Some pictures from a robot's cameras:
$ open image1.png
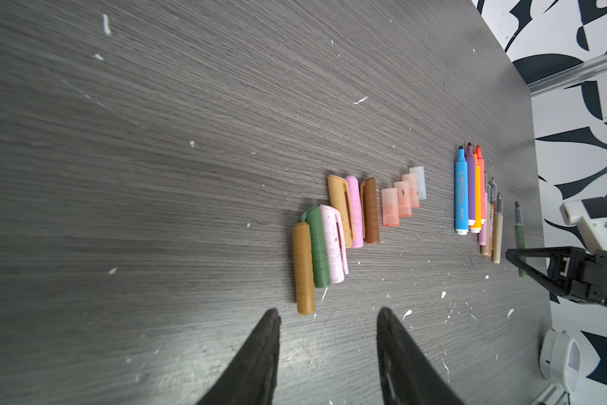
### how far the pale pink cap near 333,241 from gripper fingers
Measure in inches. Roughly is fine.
3 inches in a straight line.

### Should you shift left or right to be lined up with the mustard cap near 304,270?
Should be left.

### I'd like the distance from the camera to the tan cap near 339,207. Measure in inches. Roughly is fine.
I'd say 7 inches.

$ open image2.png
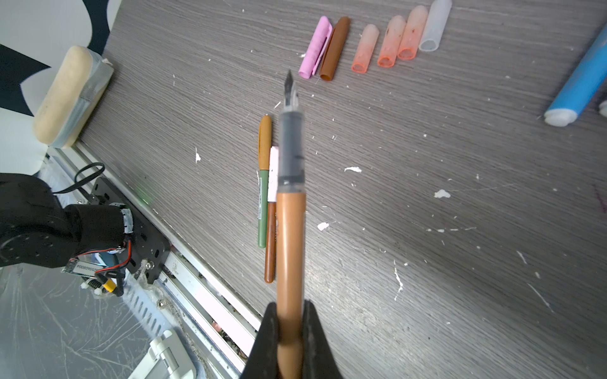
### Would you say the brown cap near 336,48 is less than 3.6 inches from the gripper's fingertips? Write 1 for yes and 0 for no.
0

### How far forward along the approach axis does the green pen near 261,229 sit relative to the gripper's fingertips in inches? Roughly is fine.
Approx. 5 inches.

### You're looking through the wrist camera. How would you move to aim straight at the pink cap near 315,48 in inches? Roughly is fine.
Slide 1 inch right and 4 inches up.

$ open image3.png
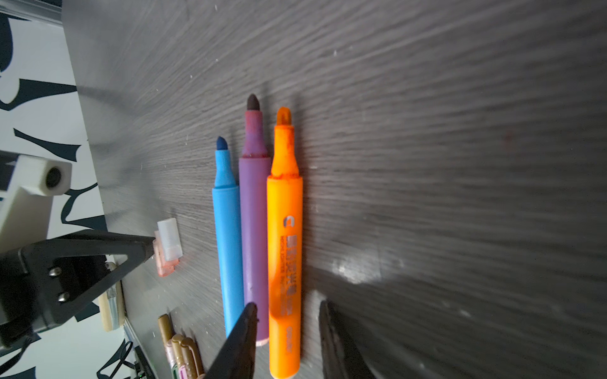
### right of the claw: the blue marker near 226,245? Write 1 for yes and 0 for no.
0

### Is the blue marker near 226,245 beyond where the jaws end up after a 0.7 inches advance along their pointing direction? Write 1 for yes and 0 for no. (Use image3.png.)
1

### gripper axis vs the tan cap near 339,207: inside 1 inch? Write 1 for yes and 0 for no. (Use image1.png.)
1

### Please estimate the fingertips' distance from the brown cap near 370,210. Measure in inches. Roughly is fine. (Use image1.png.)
5 inches.

